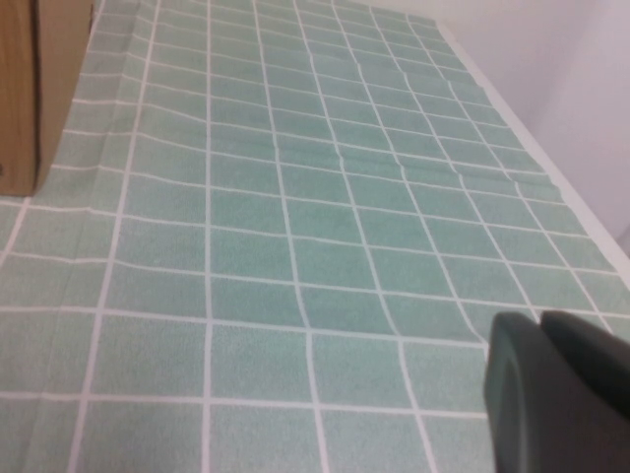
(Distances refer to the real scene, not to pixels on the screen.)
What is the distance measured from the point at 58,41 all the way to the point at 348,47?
0.325 metres

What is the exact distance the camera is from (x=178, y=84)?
18.04 inches

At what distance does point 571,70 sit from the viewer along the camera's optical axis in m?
0.741

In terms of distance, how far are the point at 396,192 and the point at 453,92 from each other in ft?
0.705

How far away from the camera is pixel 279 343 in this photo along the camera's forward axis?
29.2 cm

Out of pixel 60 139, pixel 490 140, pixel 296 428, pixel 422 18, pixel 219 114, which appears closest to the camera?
pixel 296 428

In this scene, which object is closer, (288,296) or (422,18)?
(288,296)

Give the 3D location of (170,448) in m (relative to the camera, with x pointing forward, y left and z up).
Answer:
(0.237, 0.056, -0.079)

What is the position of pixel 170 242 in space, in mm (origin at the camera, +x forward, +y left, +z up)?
(325, 77, 3)

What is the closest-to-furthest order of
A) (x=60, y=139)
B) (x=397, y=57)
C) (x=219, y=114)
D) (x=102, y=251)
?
(x=102, y=251)
(x=60, y=139)
(x=219, y=114)
(x=397, y=57)

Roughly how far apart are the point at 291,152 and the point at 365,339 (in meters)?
0.170

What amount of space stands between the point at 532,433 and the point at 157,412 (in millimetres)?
198

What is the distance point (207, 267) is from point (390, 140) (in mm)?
224

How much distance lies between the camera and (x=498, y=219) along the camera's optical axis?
0.432 m

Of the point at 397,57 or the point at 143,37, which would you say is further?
the point at 397,57

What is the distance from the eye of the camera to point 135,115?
0.410 m

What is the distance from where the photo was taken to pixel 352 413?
0.892 feet

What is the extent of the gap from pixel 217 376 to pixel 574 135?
0.683 metres

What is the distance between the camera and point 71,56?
39.8 cm

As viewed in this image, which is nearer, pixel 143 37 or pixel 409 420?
pixel 409 420

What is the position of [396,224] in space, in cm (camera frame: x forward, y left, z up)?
(39.4, -5.5, 1.7)

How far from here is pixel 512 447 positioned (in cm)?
10.4

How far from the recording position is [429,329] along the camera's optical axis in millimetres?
327
